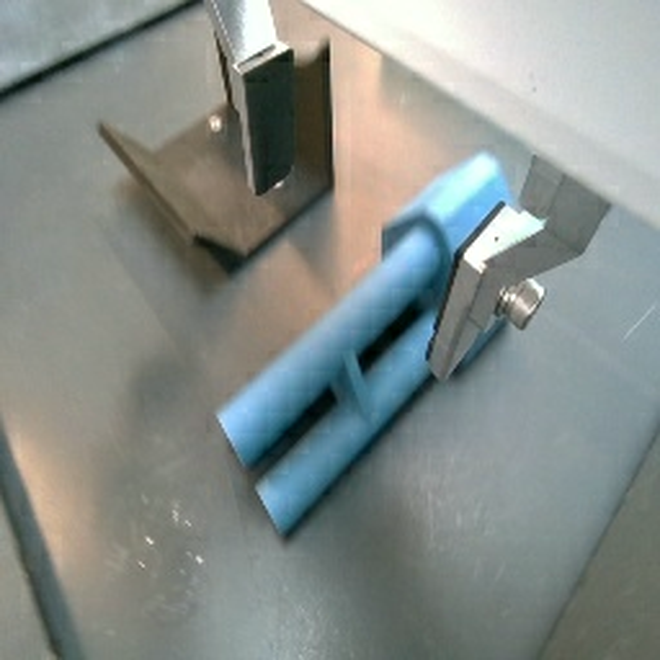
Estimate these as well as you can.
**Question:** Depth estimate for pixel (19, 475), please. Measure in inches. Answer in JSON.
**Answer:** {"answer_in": 7.6}

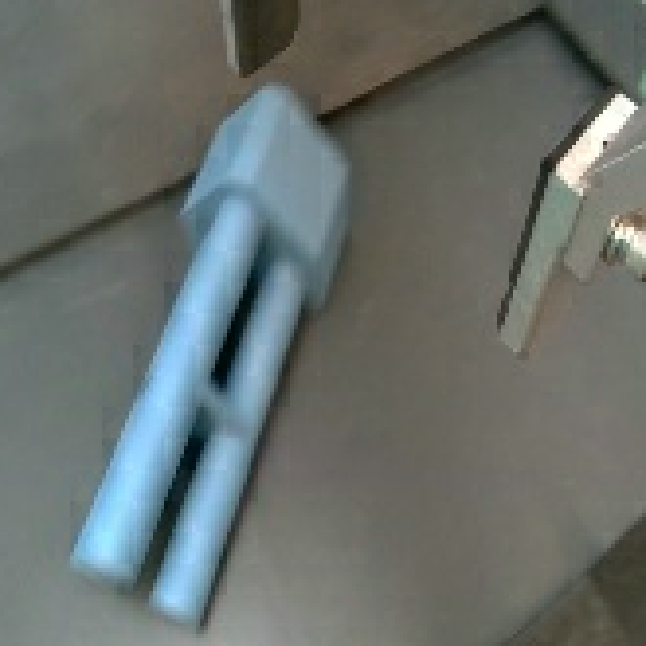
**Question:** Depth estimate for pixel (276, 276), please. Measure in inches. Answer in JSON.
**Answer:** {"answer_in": 10.0}

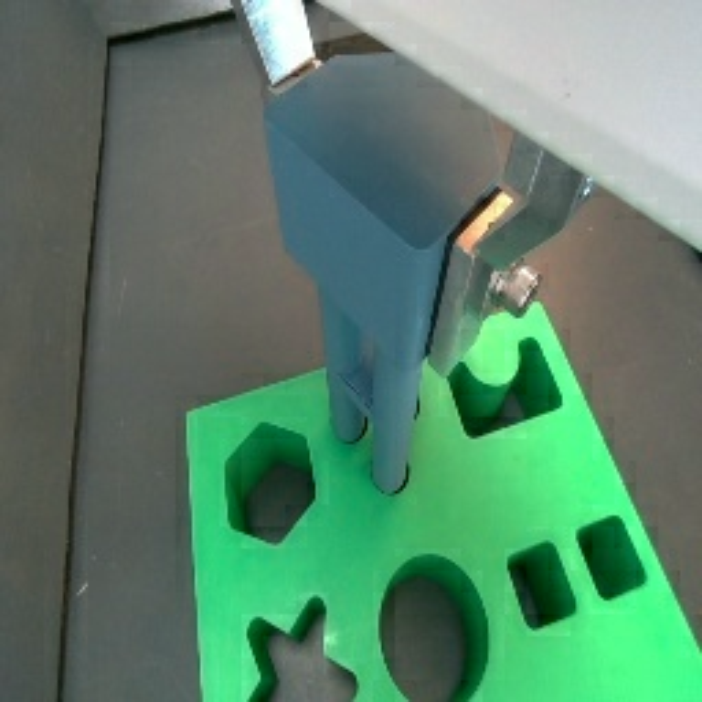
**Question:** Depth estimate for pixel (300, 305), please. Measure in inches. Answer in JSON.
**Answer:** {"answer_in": 13.5}

